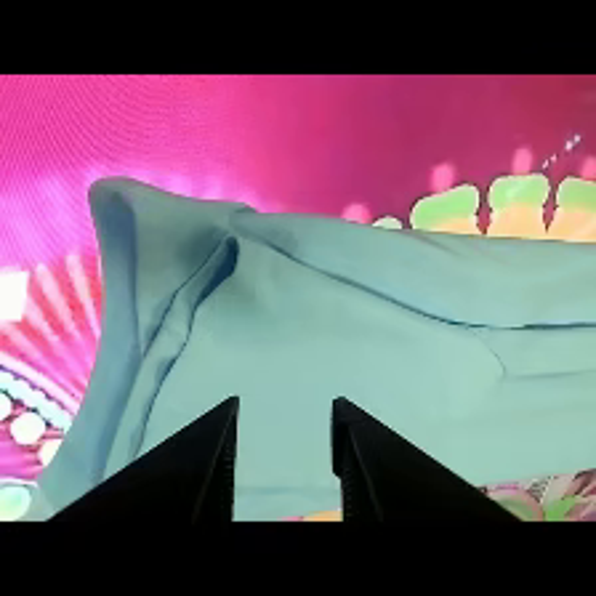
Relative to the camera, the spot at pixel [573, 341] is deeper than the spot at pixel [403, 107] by 7 centimeters.
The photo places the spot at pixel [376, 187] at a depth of 39 centimeters.
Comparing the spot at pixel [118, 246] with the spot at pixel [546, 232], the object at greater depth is the spot at pixel [546, 232].
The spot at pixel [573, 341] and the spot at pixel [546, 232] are 8 centimeters apart.
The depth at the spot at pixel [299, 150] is 36 centimeters.
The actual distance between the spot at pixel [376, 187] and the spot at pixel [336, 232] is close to 5 centimeters.
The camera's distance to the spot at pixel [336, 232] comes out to 36 centimeters.
